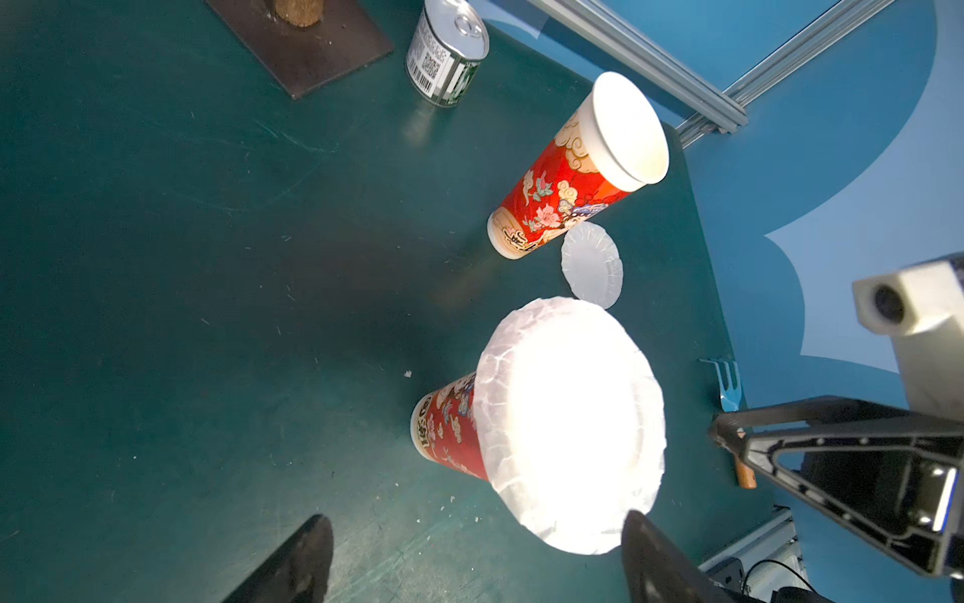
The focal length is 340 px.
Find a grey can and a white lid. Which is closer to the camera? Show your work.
Grey can: at (450, 42), depth ≈ 33.7 cm
White lid: at (567, 407), depth ≈ 15.7 cm
Depths: 15.7 < 33.7
Answer: white lid
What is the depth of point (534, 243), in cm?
35.9
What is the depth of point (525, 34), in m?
0.506
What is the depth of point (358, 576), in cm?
25.5
